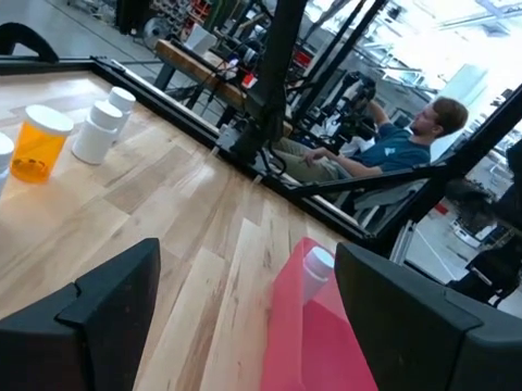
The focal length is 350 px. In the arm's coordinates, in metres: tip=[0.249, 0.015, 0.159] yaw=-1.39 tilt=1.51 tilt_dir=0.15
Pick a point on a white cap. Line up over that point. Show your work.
White cap: pixel (50, 121)
Where the gripper would land: below the picture
Gap right in the picture ≈ -0.146 m
Gap up in the picture ≈ 0.240 m
Picture right, in the arm's axes = (cos(yaw), sin(yaw)) = (cos(-1.39), sin(-1.39)) = (0.180, -0.984)
Picture up, in the arm's axes = (-sin(yaw), cos(yaw)) = (0.984, 0.180)
Move = gap right * picture right + gap up * picture up = -0.146 * (0.180, -0.984) + 0.240 * (0.984, 0.180) = (0.210, 0.187) m
Goal = tip + move = (0.249, 0.015) + (0.210, 0.187) = (0.459, 0.202) m
Distance to move = sqrt(0.210^2 + 0.187^2) = 0.281 m
Lined up to begin with (within 0.02 m)? 0.281 >= 0.02, so no
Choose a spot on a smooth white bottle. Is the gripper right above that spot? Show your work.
Smooth white bottle: pixel (319, 262)
Where the gripper would land: below the picture
Gap right in the picture ≈ 0.175 m
Gap up in the picture ≈ 0.252 m
Picture right, in the arm's axes = (cos(yaw), sin(yaw)) = (cos(-1.39), sin(-1.39)) = (0.180, -0.984)
Picture up, in the arm's axes = (-sin(yaw), cos(yaw)) = (0.984, 0.180)
Move = gap right * picture right + gap up * picture up = 0.175 * (0.180, -0.984) + 0.252 * (0.984, 0.180) = (0.279, -0.127) m
Goal = tip + move = (0.249, 0.015) + (0.279, -0.127) = (0.528, -0.112) m
Distance to move = sqrt(0.279^2 + (-0.127)^2) = 0.307 m
Lined up (within 0.02 m)? 0.307 >= 0.02, so no
